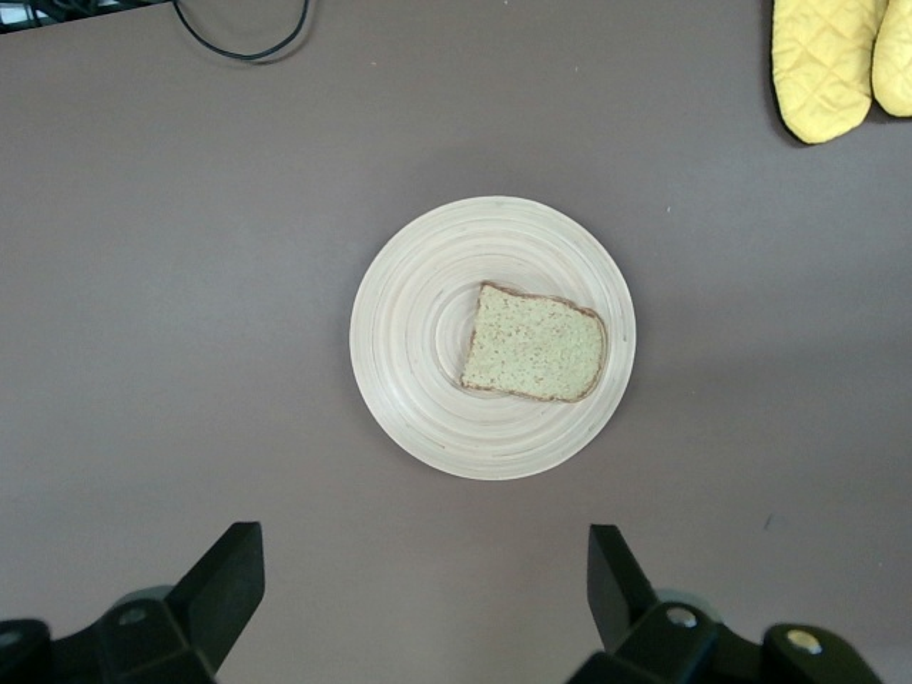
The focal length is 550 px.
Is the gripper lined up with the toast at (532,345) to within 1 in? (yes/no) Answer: No.
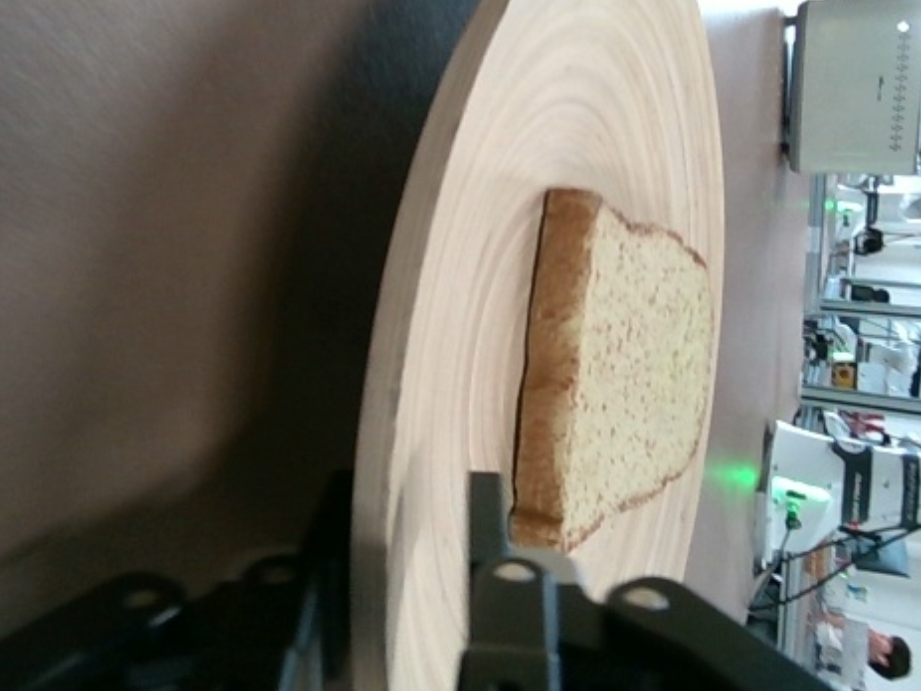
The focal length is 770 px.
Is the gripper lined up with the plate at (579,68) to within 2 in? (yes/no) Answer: No.
